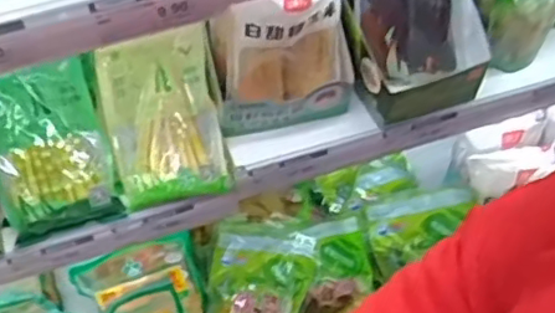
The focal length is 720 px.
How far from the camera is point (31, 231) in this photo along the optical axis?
80.6 cm

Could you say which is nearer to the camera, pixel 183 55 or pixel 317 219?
pixel 183 55

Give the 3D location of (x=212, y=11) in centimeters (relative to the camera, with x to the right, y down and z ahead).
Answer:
(-5.5, -12.0, 60.8)

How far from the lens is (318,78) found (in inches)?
33.07

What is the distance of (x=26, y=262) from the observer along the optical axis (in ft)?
2.641

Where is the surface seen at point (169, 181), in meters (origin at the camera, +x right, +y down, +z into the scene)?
(-0.126, 0.030, 0.833)

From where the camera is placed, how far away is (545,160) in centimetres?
103.9

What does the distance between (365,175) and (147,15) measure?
60.3 centimetres

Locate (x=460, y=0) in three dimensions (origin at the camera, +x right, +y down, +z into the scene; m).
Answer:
(0.213, -0.182, 0.872)

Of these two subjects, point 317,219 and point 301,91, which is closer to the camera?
point 301,91

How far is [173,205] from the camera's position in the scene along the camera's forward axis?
0.832 meters

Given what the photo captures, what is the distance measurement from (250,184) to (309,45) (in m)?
0.173

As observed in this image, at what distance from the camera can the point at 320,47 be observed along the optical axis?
79.5cm

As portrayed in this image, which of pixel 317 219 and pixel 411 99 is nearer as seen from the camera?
pixel 411 99

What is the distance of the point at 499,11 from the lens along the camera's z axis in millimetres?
853

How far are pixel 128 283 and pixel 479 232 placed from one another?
65.9cm

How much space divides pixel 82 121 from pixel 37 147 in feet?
0.197

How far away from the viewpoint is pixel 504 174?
1.020 meters

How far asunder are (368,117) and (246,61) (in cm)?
17.1

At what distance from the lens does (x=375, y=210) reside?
110.4 centimetres

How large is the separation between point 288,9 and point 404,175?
493 millimetres
